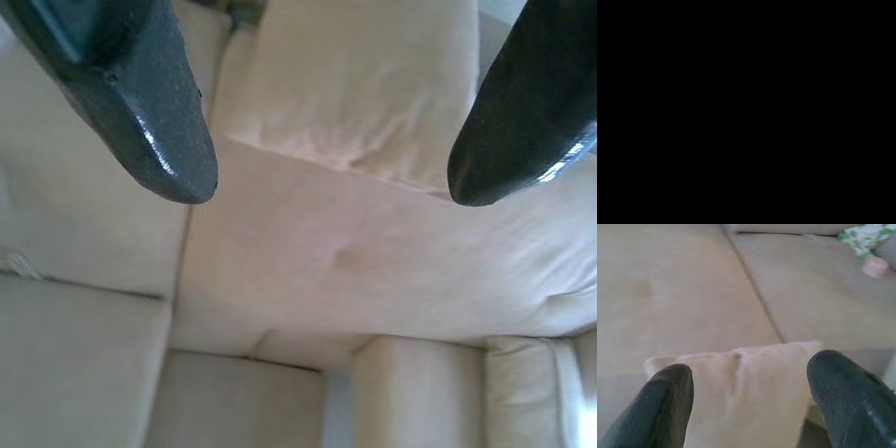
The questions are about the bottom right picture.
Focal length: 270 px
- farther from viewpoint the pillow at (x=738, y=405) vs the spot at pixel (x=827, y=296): The spot at pixel (x=827, y=296).
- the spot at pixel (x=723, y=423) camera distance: 356 mm.
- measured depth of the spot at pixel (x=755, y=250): 915 mm.
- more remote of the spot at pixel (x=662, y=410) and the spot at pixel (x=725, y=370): The spot at pixel (x=725, y=370).
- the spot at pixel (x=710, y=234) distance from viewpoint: 924 mm.
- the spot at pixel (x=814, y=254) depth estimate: 961 mm.
